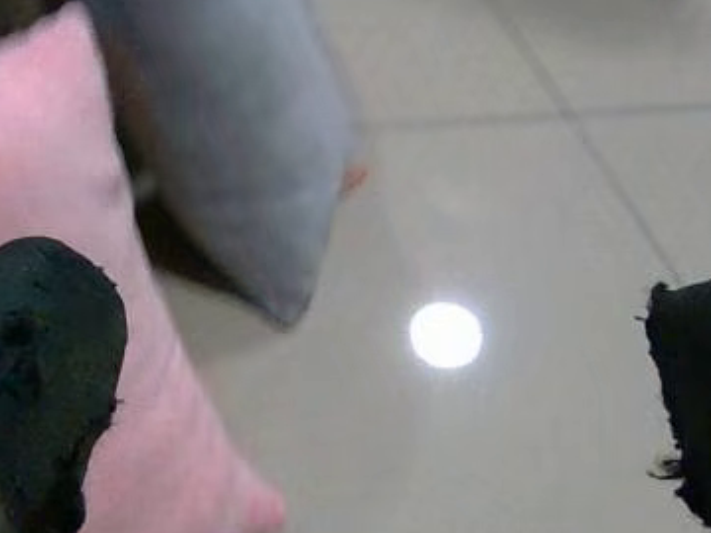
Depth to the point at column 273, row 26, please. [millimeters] About 616 mm
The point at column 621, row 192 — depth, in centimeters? About 88.6 cm
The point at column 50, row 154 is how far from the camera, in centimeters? About 43.3 cm
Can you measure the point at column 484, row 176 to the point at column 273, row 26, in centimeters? About 34.1 cm
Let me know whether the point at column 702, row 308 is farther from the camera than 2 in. Yes
